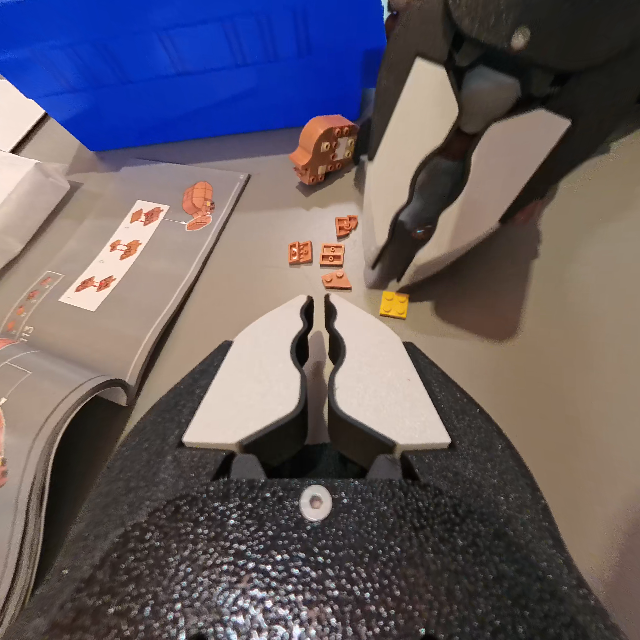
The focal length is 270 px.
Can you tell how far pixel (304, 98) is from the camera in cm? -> The depth is 21.9 centimetres.
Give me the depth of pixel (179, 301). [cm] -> Close to 18.4 centimetres.
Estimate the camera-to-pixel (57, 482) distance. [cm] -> Pixel (57, 482) sits about 15.6 centimetres away.
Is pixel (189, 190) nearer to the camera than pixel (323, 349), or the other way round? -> Pixel (323, 349) is the nearer one.
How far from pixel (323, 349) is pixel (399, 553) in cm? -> ~12.5 centimetres
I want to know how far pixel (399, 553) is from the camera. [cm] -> 4.3 centimetres from the camera.
